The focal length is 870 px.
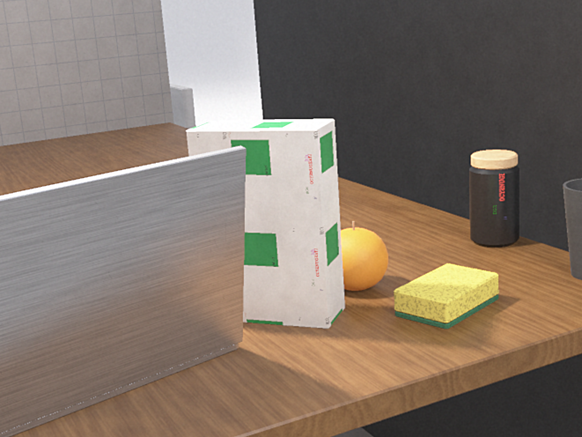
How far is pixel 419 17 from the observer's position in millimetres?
1815

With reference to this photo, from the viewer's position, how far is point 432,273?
38.80 inches

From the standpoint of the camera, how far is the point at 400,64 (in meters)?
1.910

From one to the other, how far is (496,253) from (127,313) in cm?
54.7

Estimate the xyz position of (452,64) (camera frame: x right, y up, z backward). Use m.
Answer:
(0.325, 0.310, -1.746)

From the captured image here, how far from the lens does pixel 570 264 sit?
103.2 cm

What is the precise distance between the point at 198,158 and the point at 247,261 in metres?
0.192

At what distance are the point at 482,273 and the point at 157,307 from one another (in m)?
0.380

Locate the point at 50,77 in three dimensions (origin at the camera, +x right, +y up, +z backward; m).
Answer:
(-0.630, 0.368, -2.280)

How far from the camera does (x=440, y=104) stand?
5.919ft

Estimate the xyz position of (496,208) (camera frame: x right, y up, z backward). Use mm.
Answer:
(270, 13, -1139)

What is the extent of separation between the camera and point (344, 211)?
1391 millimetres

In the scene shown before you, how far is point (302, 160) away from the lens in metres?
0.888

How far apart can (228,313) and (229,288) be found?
27mm

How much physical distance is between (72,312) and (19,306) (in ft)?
0.164

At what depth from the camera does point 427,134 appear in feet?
6.120

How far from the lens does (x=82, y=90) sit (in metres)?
2.325

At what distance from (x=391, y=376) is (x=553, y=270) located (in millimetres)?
346
